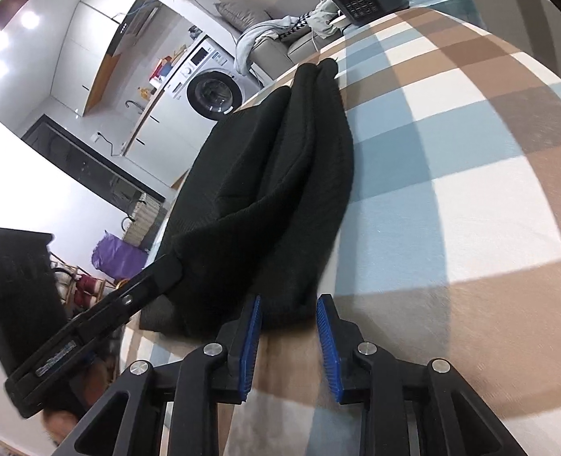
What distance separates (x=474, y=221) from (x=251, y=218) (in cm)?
12.6

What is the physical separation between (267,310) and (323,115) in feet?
0.564

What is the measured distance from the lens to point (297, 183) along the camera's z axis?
0.169 m

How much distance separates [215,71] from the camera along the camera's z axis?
1.520 m

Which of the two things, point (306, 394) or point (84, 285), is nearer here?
point (306, 394)

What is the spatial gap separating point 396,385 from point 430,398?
0.014 metres

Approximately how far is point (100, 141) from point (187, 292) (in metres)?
3.291

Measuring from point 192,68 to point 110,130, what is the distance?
173.7cm

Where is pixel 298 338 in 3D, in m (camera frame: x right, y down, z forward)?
(0.010, 0.061, 0.127)

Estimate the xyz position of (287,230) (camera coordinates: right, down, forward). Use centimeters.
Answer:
(0.5, 0.2, 16.3)

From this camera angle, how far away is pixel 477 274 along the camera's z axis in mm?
80

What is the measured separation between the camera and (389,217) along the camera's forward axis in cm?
12.9

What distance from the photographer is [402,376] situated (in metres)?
0.060

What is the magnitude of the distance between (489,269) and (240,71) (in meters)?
1.738

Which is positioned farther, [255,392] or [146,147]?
[146,147]

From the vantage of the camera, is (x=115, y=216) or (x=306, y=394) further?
(x=115, y=216)

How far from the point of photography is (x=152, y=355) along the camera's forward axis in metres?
0.234

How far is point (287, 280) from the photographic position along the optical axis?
0.468 feet

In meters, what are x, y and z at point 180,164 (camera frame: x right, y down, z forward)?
(-1.123, -0.727, 2.574)

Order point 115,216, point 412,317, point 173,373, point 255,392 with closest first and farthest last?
point 173,373 → point 412,317 → point 255,392 → point 115,216

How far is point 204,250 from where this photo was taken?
146 millimetres

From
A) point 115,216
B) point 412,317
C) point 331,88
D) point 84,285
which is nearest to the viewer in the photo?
point 412,317

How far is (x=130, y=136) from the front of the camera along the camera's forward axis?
2.341m
